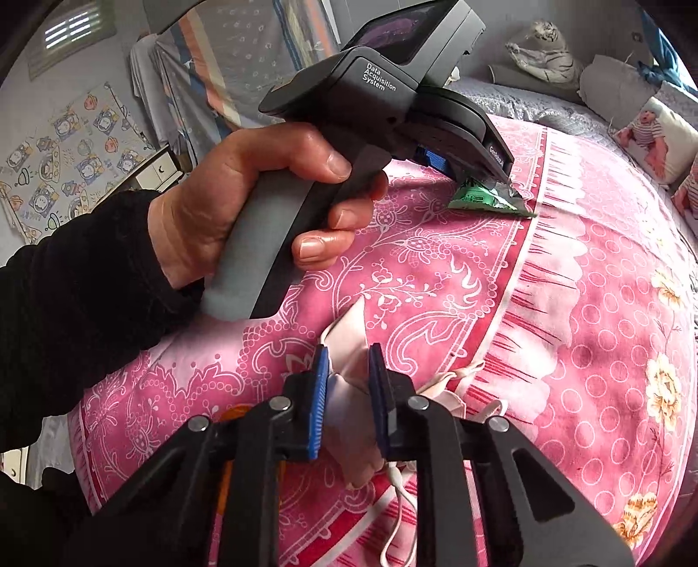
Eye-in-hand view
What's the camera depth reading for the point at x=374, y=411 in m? roughly 0.086 m
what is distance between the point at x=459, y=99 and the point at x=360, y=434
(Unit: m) roughly 0.141 m
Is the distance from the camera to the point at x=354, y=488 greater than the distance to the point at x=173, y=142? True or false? false
